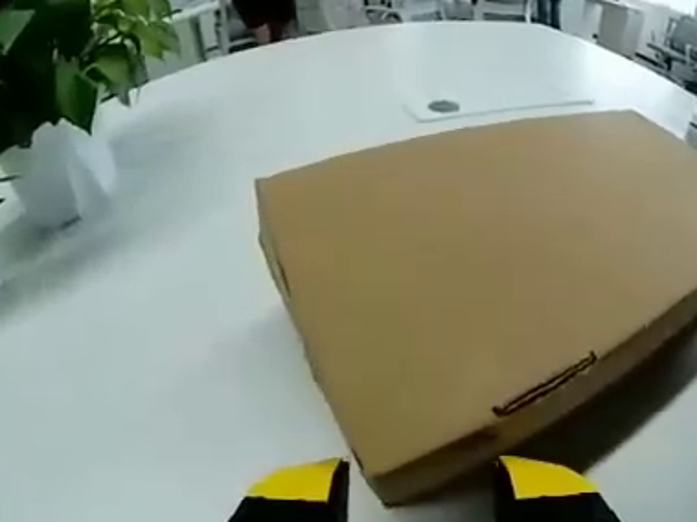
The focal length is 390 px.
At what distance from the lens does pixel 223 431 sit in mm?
197

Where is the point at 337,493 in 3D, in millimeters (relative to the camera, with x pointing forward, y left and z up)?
(89, 5, -60)

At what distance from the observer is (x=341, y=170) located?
18.7 centimetres

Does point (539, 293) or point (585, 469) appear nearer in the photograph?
point (539, 293)

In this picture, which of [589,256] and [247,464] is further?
[247,464]

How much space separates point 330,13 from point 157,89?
6.764ft

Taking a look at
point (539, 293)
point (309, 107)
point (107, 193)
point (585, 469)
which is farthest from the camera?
point (309, 107)

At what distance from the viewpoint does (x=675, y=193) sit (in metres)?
0.15

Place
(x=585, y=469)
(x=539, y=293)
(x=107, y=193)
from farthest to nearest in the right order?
(x=107, y=193) > (x=585, y=469) > (x=539, y=293)

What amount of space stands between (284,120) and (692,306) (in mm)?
464

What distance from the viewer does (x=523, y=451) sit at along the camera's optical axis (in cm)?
16.5

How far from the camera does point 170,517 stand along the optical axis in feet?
0.53

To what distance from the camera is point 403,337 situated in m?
0.12

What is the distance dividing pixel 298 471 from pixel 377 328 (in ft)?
0.17

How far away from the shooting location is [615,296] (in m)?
0.12

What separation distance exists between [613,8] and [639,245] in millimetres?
5103

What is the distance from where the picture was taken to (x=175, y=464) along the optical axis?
7.25 inches

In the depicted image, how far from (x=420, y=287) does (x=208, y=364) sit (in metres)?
0.16

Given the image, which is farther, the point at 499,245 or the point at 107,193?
the point at 107,193

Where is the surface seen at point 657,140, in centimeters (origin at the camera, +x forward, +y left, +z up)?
(19.9, -20.9, 9.2)

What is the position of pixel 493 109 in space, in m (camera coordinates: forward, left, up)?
(0.444, -0.177, 0.198)

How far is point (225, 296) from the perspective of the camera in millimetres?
268

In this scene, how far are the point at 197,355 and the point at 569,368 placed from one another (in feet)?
0.71
